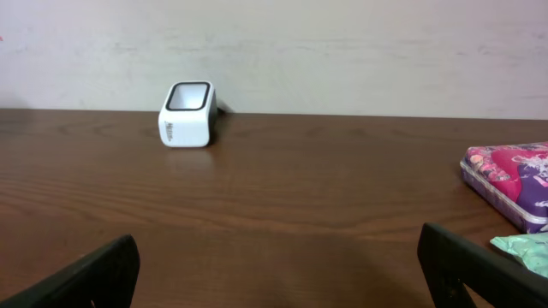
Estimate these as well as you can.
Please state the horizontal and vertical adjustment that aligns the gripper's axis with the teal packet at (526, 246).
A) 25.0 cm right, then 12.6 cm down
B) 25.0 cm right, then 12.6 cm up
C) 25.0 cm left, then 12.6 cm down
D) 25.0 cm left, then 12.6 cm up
A)
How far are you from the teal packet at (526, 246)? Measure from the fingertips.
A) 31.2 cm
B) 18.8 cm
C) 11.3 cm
A)
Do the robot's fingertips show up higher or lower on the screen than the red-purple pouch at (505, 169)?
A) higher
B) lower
B)
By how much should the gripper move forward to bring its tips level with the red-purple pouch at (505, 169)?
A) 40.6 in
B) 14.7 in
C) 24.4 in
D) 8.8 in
D)
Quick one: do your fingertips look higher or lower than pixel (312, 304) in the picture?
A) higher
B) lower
A)
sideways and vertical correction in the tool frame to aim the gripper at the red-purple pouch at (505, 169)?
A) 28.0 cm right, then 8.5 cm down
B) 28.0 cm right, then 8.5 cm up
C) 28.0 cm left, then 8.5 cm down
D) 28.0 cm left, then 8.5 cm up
A)
